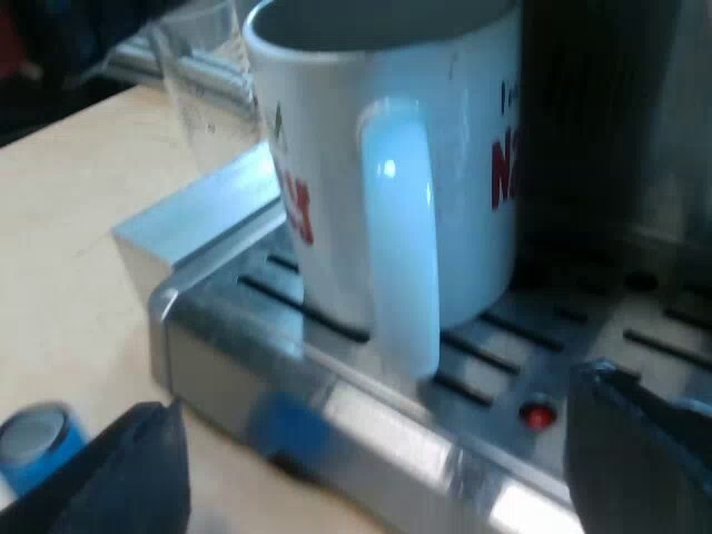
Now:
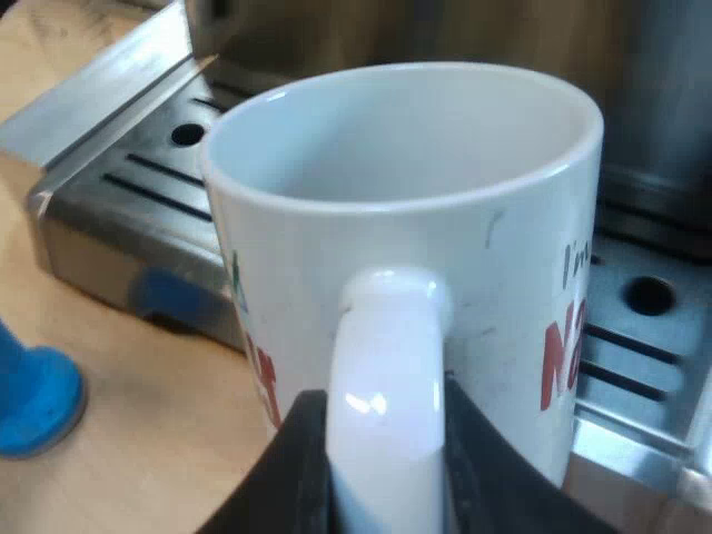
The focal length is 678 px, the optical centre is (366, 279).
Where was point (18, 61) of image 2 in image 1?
[166, 164]
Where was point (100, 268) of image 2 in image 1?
[220, 387]
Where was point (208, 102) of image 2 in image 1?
hidden
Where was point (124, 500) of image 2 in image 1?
out of view
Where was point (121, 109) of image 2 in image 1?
[266, 208]
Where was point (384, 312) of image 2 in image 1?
moved
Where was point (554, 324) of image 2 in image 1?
moved
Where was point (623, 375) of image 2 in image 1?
out of view
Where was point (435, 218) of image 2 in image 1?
moved
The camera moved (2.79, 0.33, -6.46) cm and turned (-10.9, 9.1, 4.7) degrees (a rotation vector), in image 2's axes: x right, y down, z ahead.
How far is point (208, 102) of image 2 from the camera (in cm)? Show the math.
Match in image 1: hidden, so can't triangulate
Depth by eye ≈ 35.0 cm
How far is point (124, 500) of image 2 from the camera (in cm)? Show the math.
Match in image 1: out of view, so can't triangulate
Depth by eye ≈ 27.6 cm
